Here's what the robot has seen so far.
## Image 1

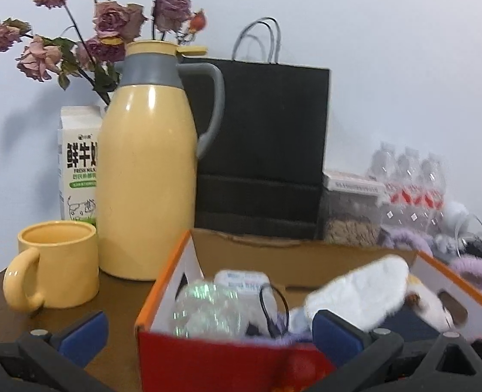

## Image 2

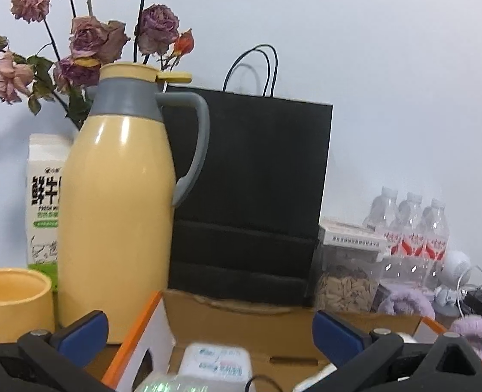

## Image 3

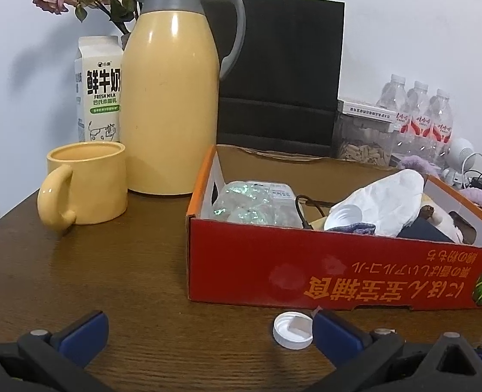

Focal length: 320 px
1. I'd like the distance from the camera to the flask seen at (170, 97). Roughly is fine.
38 cm.
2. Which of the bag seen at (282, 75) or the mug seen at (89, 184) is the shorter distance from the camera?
The mug.
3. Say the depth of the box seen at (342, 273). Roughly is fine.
22 cm.
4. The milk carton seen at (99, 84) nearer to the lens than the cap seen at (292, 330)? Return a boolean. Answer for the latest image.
False
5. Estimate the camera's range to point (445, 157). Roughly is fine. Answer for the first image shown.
64 cm.
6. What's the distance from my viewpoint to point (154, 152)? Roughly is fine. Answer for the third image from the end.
37 cm.
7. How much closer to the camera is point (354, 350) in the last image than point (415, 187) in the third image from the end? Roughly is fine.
50 cm.
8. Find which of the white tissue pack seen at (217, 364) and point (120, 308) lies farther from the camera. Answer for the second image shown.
Point (120, 308).
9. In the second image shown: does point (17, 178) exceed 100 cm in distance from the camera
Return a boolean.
False
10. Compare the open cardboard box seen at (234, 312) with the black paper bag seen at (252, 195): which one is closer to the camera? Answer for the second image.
The open cardboard box.
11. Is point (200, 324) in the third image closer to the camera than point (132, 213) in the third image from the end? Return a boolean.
True
